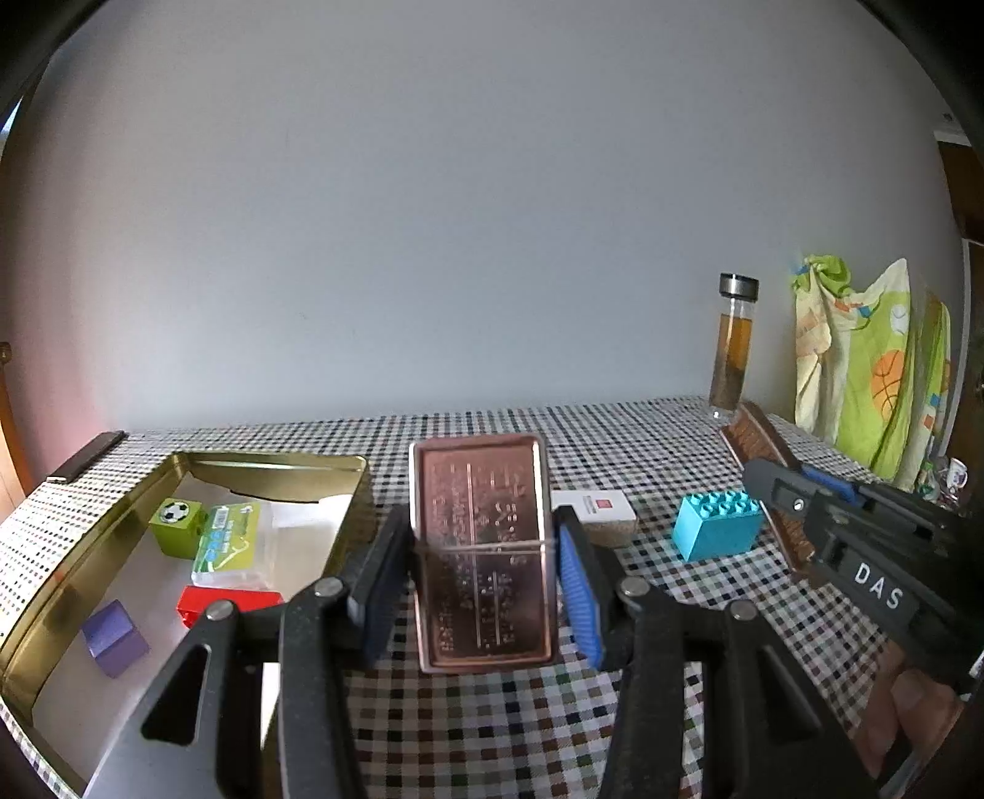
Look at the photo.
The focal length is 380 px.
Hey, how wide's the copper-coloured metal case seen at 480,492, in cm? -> 4
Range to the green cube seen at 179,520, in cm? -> 19
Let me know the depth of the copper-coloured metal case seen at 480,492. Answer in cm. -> 11
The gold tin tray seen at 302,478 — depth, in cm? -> 27
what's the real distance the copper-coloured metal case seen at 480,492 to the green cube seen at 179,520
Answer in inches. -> 9
